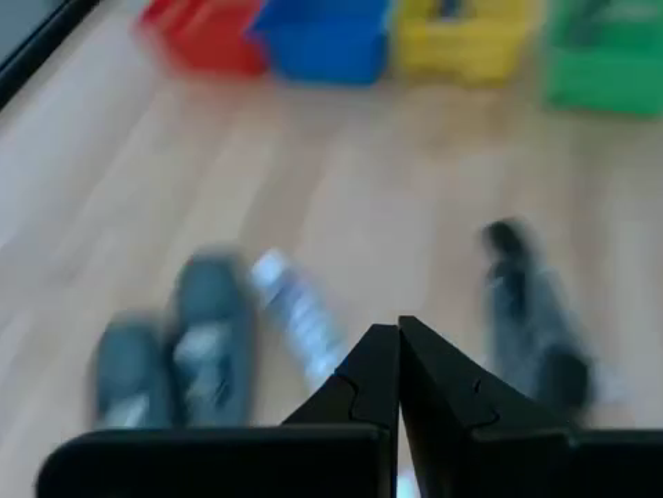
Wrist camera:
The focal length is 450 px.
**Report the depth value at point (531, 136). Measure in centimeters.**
34.2

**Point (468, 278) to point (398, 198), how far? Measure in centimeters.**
8.1

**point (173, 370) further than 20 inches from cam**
no

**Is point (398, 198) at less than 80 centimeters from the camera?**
yes

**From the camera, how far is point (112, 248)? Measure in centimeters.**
34.2

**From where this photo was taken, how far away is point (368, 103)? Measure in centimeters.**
38.8

